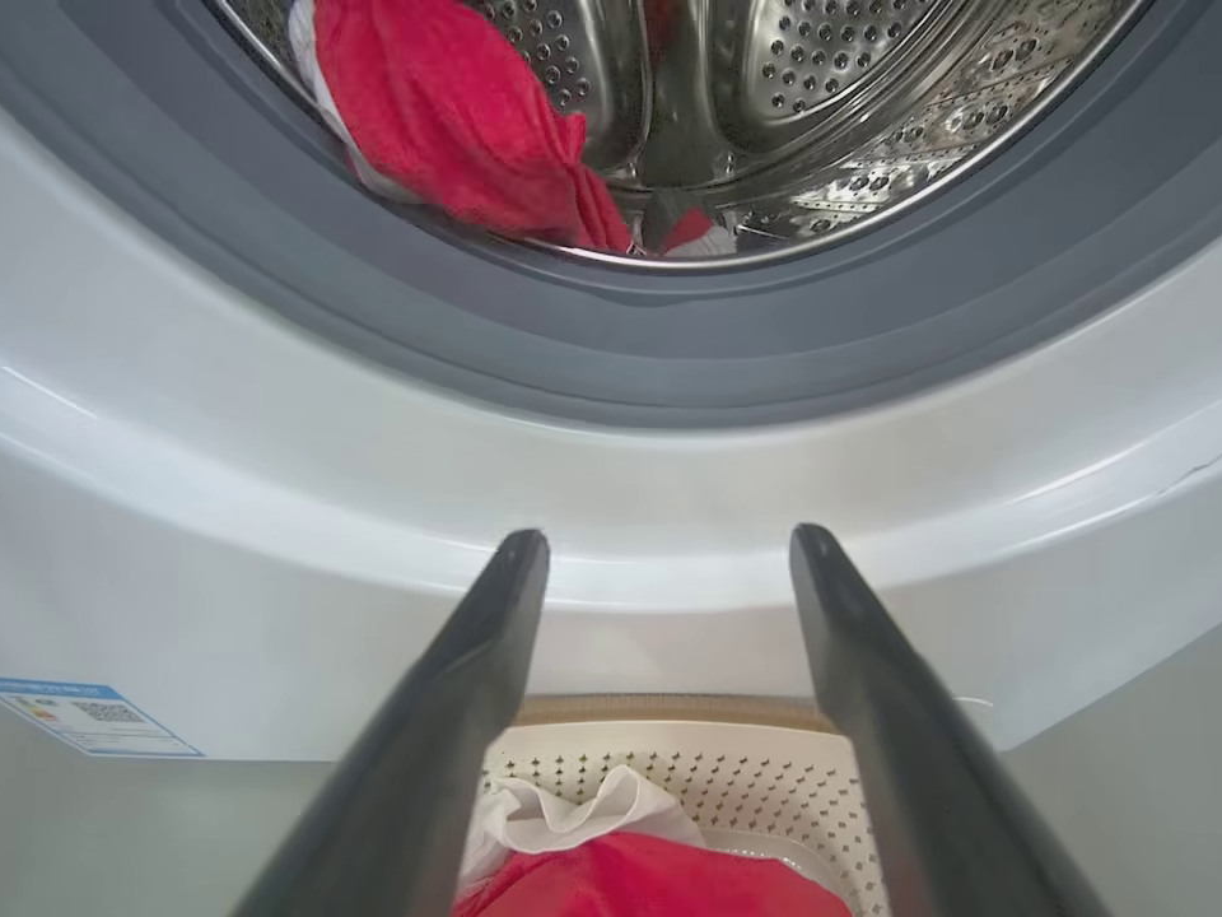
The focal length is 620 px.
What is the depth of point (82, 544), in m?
0.21
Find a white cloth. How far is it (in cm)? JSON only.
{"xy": [522, 823], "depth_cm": 33.6}
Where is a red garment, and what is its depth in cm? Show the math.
Location: (460, 131)
Edge pixels: (407, 189), (529, 67)
Size in the image = sqrt((529 - 407)^2 + (189 - 67)^2) = 173 px
Real size ≈ 5.2 cm
Distance from the camera = focal length * real size / size in the image = 620 * 5.2 / 173 = 18.6 cm
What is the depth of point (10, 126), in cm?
12.9
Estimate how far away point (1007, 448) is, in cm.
22.5
